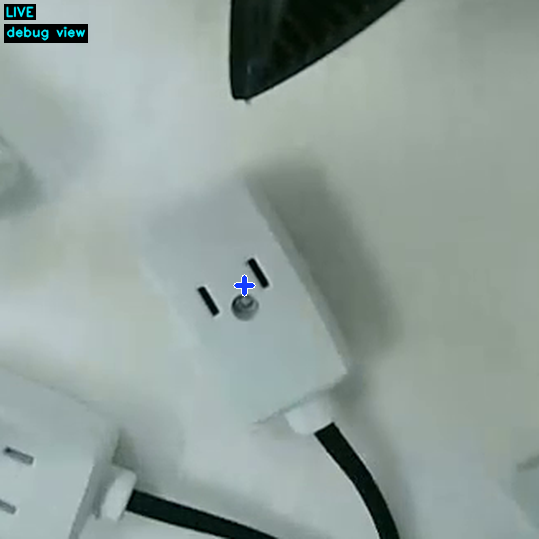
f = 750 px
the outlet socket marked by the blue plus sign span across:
1 inch
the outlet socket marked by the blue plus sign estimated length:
2 inches
